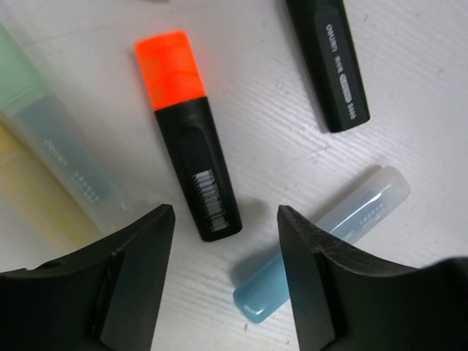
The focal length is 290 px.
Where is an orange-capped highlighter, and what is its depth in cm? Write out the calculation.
Location: (166, 60)
Opposite edges: (158, 35), (222, 237)
Size in pixels = √((222 − 158)² + (237 − 35)²) = 212 px
Real size ≈ 10.4 cm
Depth = focal length × real size ÷ size in pixels = 290 × 10.4 ÷ 212 = 14.2 cm
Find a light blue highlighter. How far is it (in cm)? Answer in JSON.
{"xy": [369, 204], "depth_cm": 16.0}
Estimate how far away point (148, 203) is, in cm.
15.5
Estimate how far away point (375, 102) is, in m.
0.162
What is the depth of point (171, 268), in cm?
16.2
